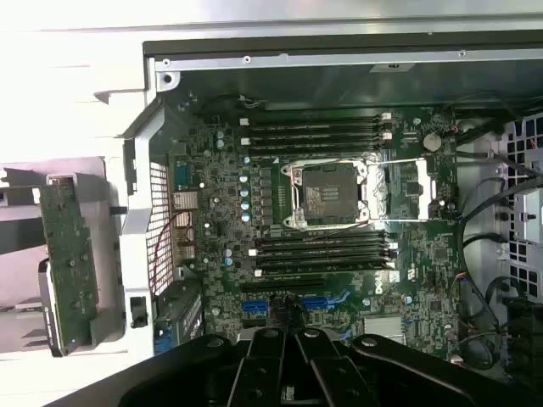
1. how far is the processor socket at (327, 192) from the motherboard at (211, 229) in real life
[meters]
Approx. 0.129 meters.
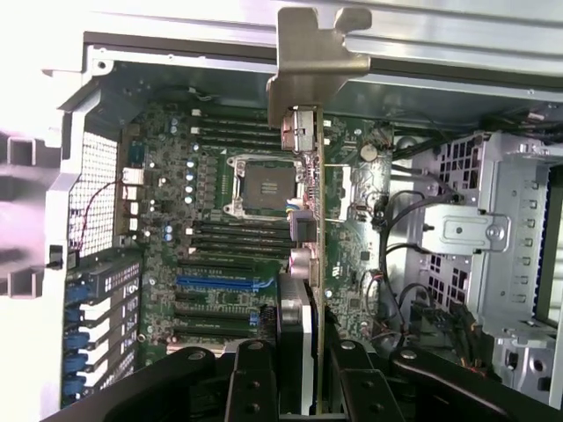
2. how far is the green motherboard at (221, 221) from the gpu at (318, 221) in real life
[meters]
Approx. 0.287 meters.
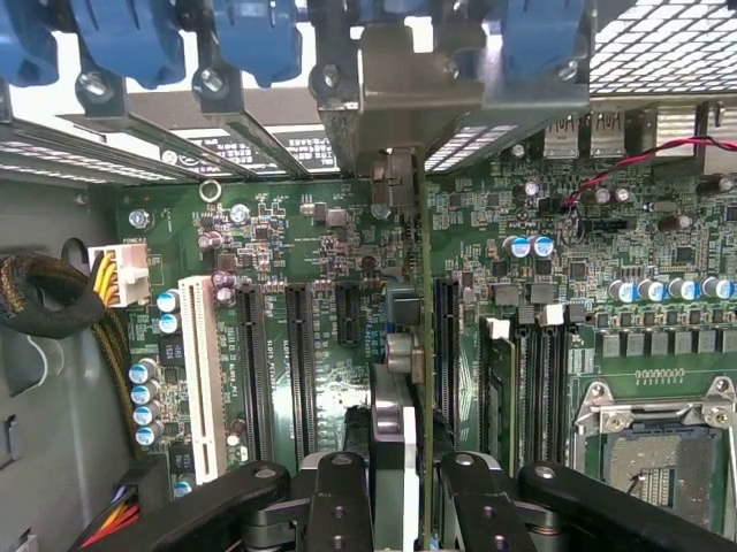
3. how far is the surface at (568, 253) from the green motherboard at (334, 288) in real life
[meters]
Approx. 0.099 meters.
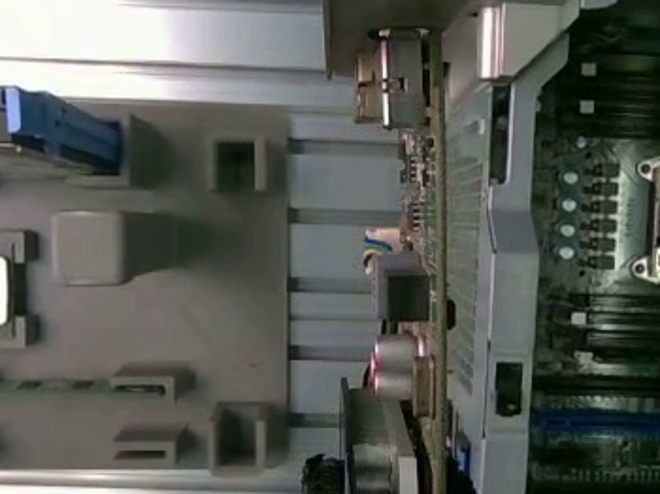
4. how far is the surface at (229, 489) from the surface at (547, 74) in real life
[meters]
Approx. 0.296 meters.
